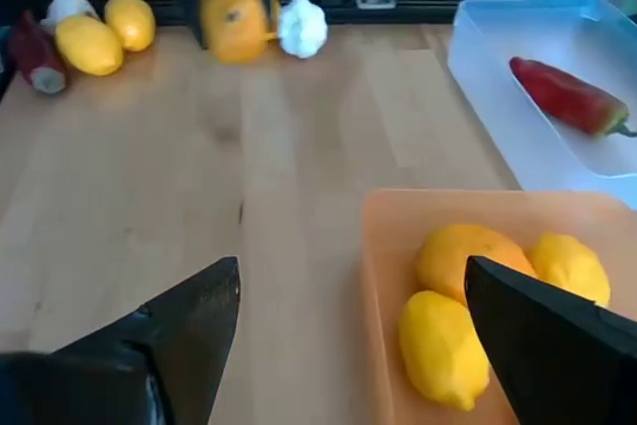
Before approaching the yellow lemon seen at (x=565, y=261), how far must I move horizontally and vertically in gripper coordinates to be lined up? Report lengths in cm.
15.8 right, 6.5 down

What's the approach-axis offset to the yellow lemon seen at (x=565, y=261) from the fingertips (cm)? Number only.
13.3

